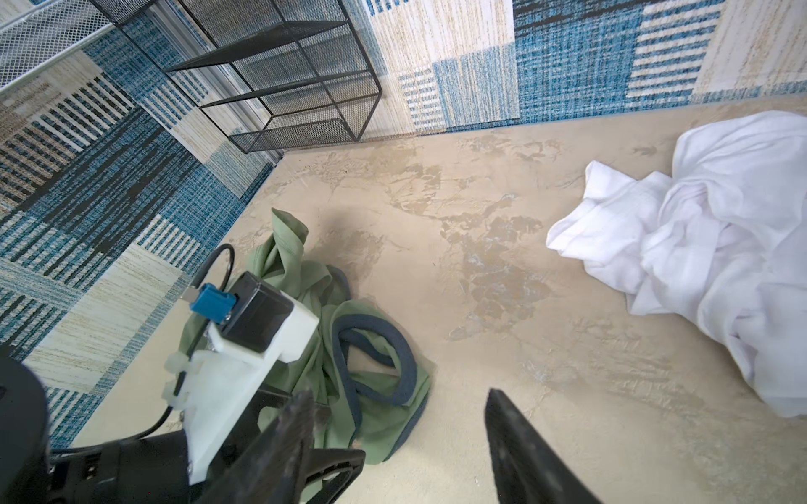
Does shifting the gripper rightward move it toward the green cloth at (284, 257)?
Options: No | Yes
No

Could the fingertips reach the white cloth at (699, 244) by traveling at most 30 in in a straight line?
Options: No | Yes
Yes

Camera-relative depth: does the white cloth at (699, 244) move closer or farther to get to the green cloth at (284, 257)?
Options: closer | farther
farther

